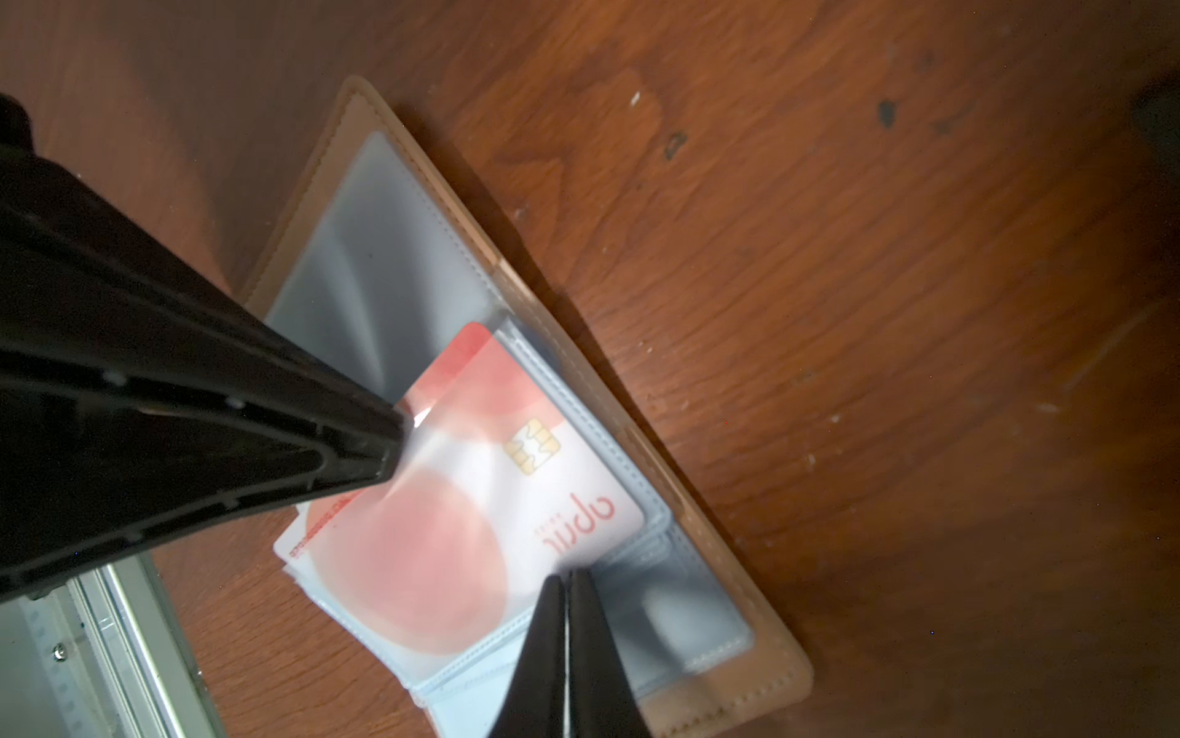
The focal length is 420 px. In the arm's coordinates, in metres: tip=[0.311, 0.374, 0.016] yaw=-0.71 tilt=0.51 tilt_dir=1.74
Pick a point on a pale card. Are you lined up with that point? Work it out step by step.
Pale card: pixel (460, 537)
Spot straight below the gripper: (576, 575)
Error right in the picture ≈ -0.032 m
Error up in the picture ≈ 0.005 m
Picture right, in the arm's axes = (cos(yaw), sin(yaw)) = (cos(-0.71), sin(-0.71)) = (0.758, -0.652)
Picture up, in the arm's axes = (-sin(yaw), cos(yaw)) = (0.652, 0.758)
Move = error right × picture right + error up × picture up = -0.032 × (0.758, -0.652) + 0.005 × (0.652, 0.758) = (-0.021, 0.025) m
Goal = tip + move = (0.311, 0.374) + (-0.021, 0.025) = (0.290, 0.399) m
Distance to move = √((-0.021)² + 0.025²) = 0.033 m
Lined up (within 0.02 m)? 0.033 ≥ 0.02, so no
